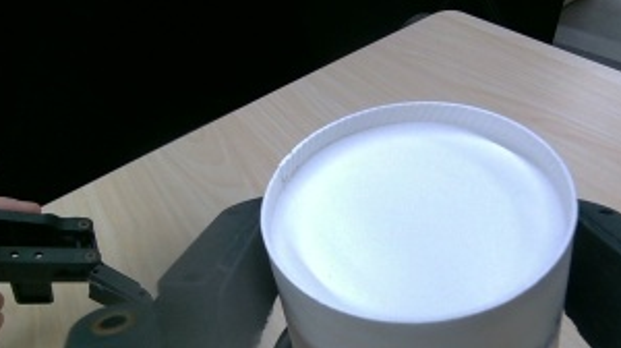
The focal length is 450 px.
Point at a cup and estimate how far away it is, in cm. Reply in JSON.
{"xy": [421, 204], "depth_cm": 8.3}
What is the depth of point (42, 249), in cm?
23.5
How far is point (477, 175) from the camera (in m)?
0.09
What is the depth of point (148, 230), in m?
0.37
